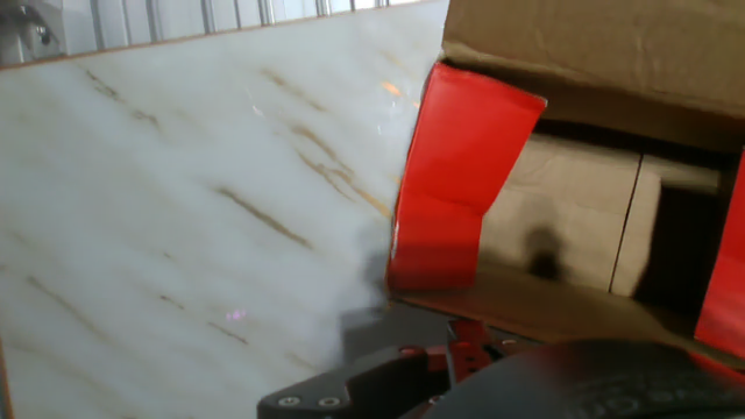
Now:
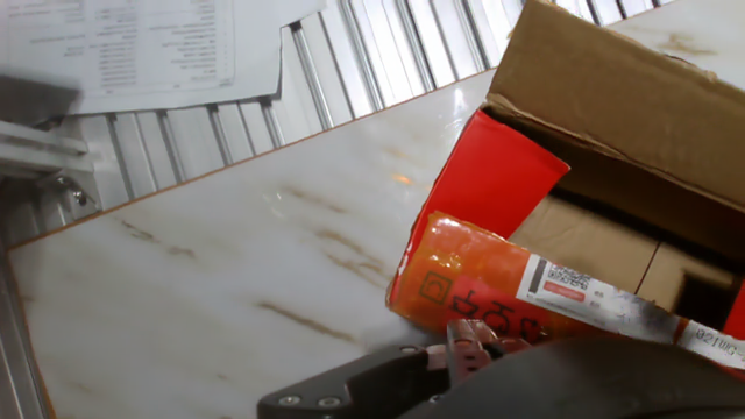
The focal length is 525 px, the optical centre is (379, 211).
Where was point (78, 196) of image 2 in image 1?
[41, 32]
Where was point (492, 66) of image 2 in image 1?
out of view
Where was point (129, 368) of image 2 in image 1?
[74, 226]
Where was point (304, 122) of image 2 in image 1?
[300, 4]
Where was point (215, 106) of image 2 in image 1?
out of view
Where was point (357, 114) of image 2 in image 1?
[358, 6]
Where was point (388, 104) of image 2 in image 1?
[392, 2]
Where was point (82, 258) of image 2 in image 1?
[37, 103]
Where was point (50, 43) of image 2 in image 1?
out of view
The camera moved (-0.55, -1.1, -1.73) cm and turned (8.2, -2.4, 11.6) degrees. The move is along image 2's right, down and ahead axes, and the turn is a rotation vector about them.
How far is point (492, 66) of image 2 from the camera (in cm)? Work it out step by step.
In image 1: out of view, so can't triangulate
Estimated depth: about 42.2 cm
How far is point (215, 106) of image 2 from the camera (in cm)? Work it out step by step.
In image 1: out of view, so can't triangulate
Estimated depth: about 44.9 cm
